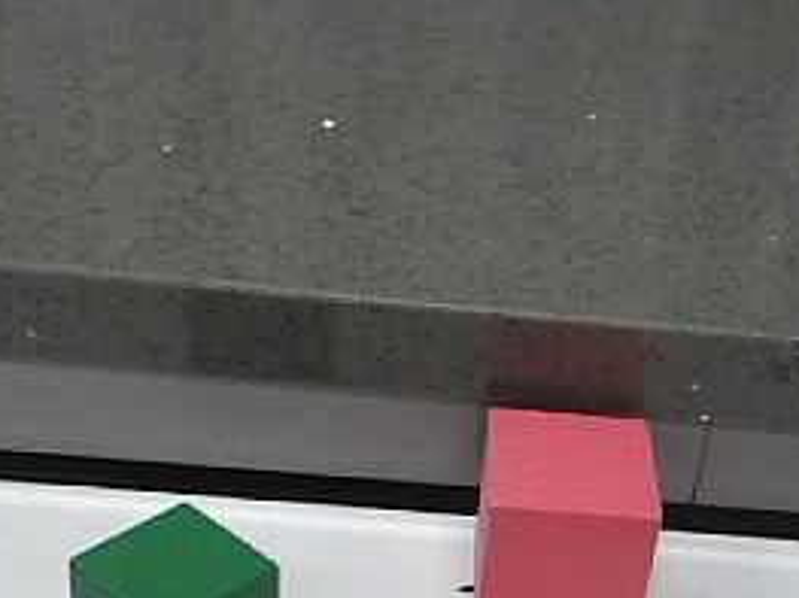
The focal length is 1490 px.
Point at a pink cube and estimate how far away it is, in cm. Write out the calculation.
Location: (569, 493)
Edge pixels: (481, 521), (657, 534)
Size in the image = √((657 − 481)² + (534 − 521)²) = 176 px
Physical size ≈ 5.9 cm
Depth = focal length × physical size ÷ size in the image = 1490 × 5.9 ÷ 176 = 49.9 cm
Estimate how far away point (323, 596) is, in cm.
54.1
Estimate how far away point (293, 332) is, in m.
0.541
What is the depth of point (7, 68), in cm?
66.5
